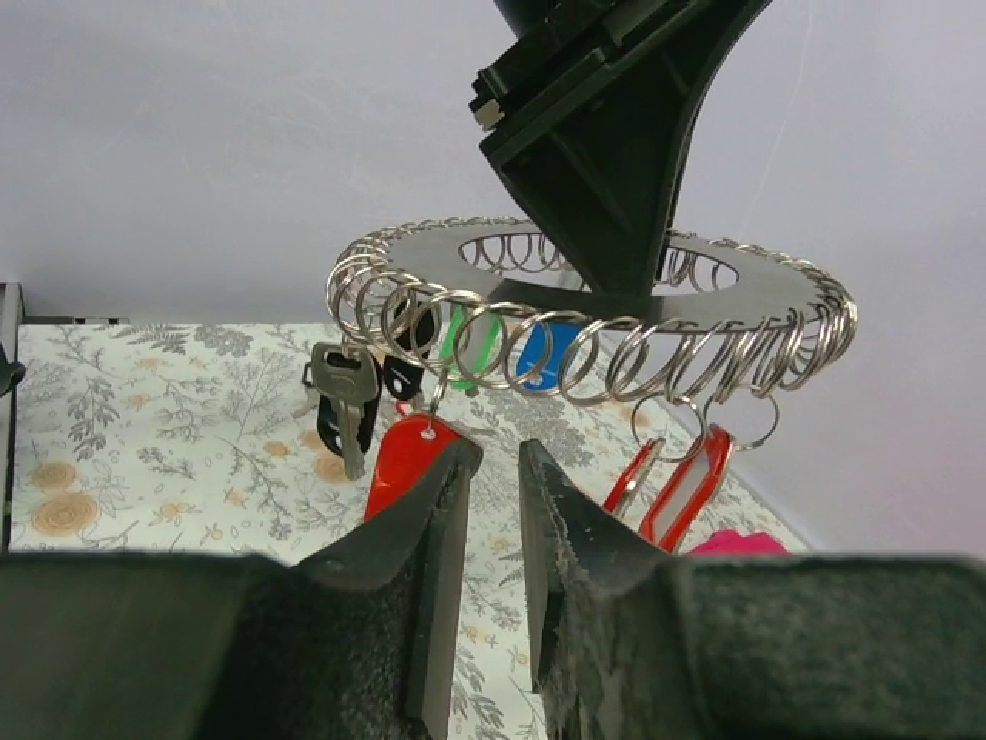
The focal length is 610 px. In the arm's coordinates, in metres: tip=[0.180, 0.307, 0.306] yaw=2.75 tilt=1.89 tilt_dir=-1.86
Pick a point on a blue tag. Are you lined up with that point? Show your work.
Blue tag: pixel (541, 352)
Where the gripper would land if lowered vertically: (495, 452)
Error right in the image ≈ 0.001 m
Error up in the image ≈ -0.001 m
Image right, in the arm's axes = (cos(yaw), sin(yaw)) = (cos(2.75), sin(2.75)) = (-0.924, 0.382)
Image up, in the arm's axes = (-sin(yaw), cos(yaw)) = (-0.382, -0.924)
Move = error right * image right + error up * image up = 0.001 * (-0.924, 0.382) + (-0.001) * (-0.382, -0.924) = (-0.001, 0.001) m
Target = tip + move = (0.180, 0.307) + (-0.001, 0.001) = (0.179, 0.308) m
Length of the move = sqrt((-0.001)^2 + 0.001^2) = 0.001 m
Lined up (within 0.02 m)? 0.001 < 0.02, so yes
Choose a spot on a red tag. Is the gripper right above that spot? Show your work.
Red tag: pixel (404, 463)
Where the gripper would land if lowered vertically: (495, 452)
Error right in the image ≈ -0.022 m
Error up in the image ≈ 0.000 m
Image right, in the arm's axes = (cos(yaw), sin(yaw)) = (cos(2.75), sin(2.75)) = (-0.924, 0.382)
Image up, in the arm's axes = (-sin(yaw), cos(yaw)) = (-0.382, -0.924)
Move = error right * image right + error up * image up = -0.022 * (-0.924, 0.382) + 0.000 * (-0.382, -0.924) = (0.020, -0.008) m
Target = tip + move = (0.180, 0.307) + (0.020, -0.008) = (0.200, 0.299) m
Length of the move = sqrt(0.020^2 + (-0.008)^2) = 0.022 m
Lined up (within 0.02 m)? 0.022 >= 0.02, so no
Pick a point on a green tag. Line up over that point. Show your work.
Green tag: pixel (470, 343)
Where the gripper would land if lowered vertically: (495, 452)
Error right in the image ≈ -0.014 m
Error up in the image ≈ 0.002 m
Image right, in the arm's axes = (cos(yaw), sin(yaw)) = (cos(2.75), sin(2.75)) = (-0.924, 0.382)
Image up, in the arm's axes = (-sin(yaw), cos(yaw)) = (-0.382, -0.924)
Move = error right * image right + error up * image up = -0.014 * (-0.924, 0.382) + 0.002 * (-0.382, -0.924) = (0.012, -0.007) m
Target = tip + move = (0.180, 0.307) + (0.012, -0.007) = (0.192, 0.300) m
Length of the move = sqrt(0.012^2 + (-0.007)^2) = 0.014 m
Lined up before moving (within 0.02 m)? 0.014 < 0.02, so yes
